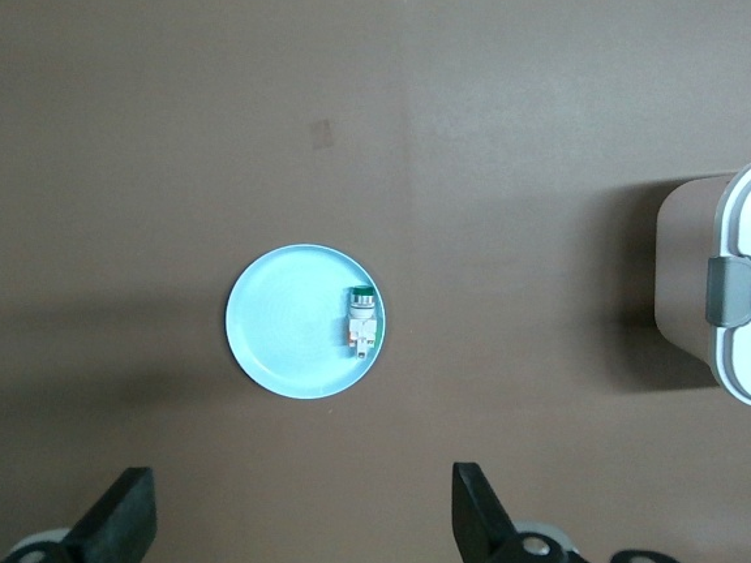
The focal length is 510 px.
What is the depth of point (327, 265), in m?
0.588
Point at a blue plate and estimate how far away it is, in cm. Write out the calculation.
Pixel: (288, 299)
Edges: (226, 321), (383, 321)
Span in the image = 383 − 226 = 157 px
Physical span ≈ 18.4 cm
Distance from the camera = focal length × physical span / span in the image = 510 × 18.4 / 157 = 59.8 cm
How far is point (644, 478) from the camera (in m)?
0.644
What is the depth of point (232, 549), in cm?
65.3
